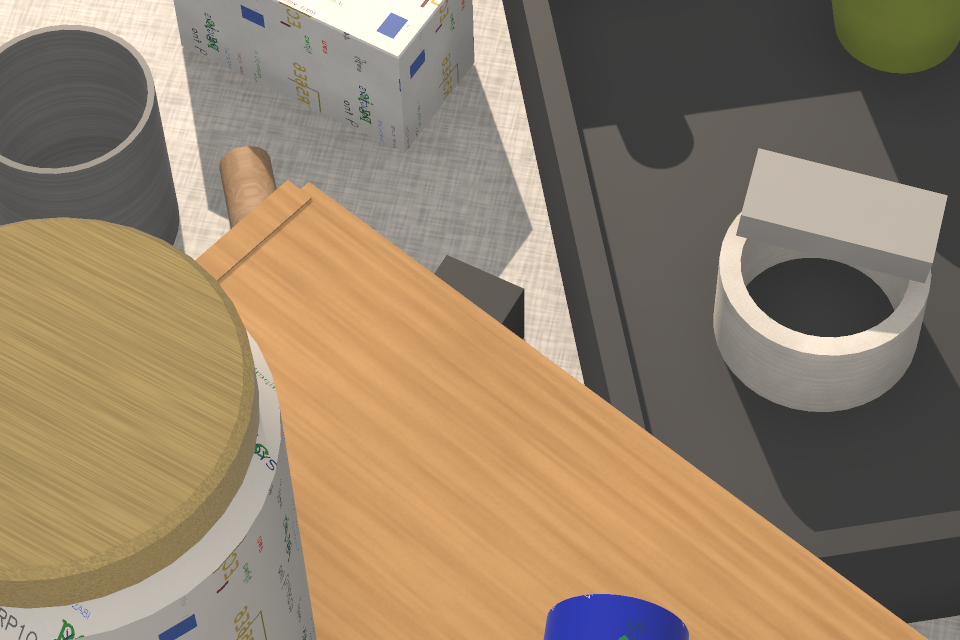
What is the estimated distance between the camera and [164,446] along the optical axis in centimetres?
49.1

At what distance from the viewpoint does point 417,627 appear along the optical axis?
616 mm

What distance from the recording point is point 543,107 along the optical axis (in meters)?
1.201

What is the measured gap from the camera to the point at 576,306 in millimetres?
1183

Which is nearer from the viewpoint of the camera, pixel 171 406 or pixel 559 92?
pixel 171 406

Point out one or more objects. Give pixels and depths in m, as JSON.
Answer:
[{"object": "block", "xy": [842, 215], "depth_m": 1.155}]

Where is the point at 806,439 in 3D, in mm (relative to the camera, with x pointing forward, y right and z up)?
(1175, 148, -54)

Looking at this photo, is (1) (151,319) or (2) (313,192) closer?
(1) (151,319)

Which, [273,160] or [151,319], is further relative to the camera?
[273,160]

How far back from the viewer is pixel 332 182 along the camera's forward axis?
1262 mm

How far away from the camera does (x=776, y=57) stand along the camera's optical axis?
4.253 feet

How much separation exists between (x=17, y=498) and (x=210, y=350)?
4.7cm

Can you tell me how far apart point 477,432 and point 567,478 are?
0.085ft

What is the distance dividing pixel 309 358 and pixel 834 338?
0.528m

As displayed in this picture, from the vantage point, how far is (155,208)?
47.49 inches

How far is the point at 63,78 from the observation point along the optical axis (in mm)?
1220

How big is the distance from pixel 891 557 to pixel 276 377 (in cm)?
47.8

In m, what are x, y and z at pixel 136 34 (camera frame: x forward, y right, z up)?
(1.316, -0.174, 0.145)
